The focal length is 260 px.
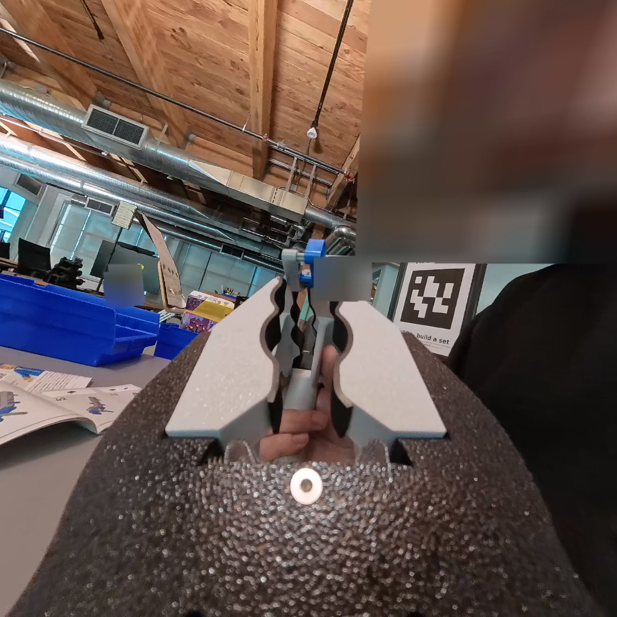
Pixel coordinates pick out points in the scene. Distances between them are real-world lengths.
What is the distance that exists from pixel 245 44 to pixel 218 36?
0.281m

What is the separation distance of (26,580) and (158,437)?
0.482 ft

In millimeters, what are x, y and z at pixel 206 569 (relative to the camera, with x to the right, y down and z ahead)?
(-16, 41, 40)

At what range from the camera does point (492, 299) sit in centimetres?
267.0

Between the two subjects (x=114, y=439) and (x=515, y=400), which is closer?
(x=114, y=439)

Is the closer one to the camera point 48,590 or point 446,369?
point 48,590

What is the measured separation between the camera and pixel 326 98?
9.406ft

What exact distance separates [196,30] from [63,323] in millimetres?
3518

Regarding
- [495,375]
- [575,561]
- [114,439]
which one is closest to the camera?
[114,439]

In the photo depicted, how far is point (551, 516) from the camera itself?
174 mm

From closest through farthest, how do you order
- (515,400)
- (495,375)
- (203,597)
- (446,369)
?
(203,597)
(446,369)
(515,400)
(495,375)

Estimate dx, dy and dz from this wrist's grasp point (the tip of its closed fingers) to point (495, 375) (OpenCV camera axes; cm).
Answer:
(19.6, 8.4, 11.9)

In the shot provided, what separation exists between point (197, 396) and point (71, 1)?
4.647m

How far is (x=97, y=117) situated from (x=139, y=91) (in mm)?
684

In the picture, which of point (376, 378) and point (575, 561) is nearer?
point (376, 378)

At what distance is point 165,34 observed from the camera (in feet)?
8.685

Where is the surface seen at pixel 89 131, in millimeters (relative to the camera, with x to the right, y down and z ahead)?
(-2669, -2152, 3155)

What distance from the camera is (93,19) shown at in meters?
2.620

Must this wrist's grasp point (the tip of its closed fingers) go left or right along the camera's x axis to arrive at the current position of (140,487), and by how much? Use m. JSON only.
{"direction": "left", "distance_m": 0.034}

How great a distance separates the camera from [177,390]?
0.073m

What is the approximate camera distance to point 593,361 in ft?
0.649

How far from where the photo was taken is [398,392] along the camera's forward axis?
0.073 metres

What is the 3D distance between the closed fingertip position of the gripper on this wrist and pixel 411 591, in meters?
0.128

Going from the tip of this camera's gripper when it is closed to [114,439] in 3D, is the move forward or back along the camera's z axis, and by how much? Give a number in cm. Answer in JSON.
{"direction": "back", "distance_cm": 9.2}

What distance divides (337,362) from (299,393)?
0.461 ft

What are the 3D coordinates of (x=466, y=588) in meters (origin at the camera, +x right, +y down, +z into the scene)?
(0.024, 0.042, 0.039)

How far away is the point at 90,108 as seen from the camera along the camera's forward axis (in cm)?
316.9
